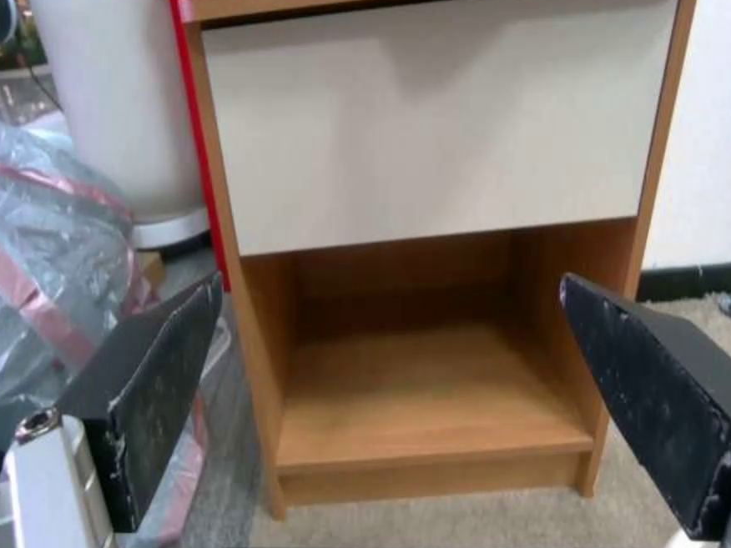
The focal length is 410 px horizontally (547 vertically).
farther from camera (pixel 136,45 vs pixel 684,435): Pixel 136,45
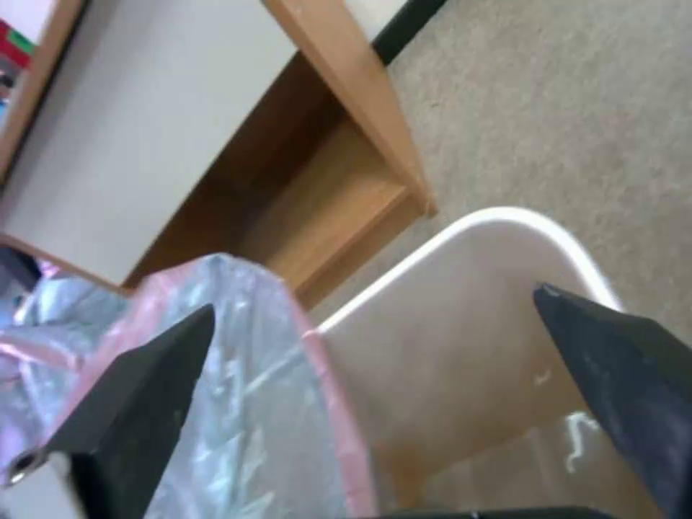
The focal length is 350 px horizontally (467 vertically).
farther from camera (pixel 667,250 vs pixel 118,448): Pixel 667,250
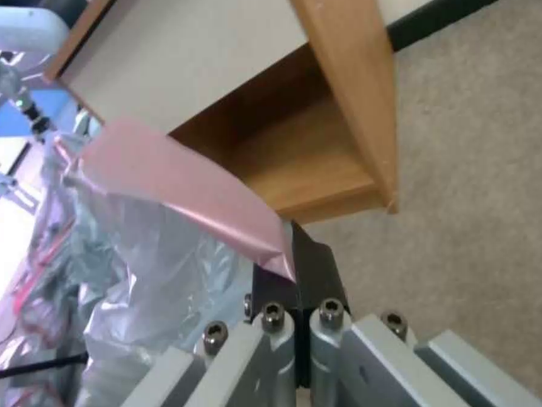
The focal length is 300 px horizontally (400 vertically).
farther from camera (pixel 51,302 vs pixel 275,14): Pixel 51,302
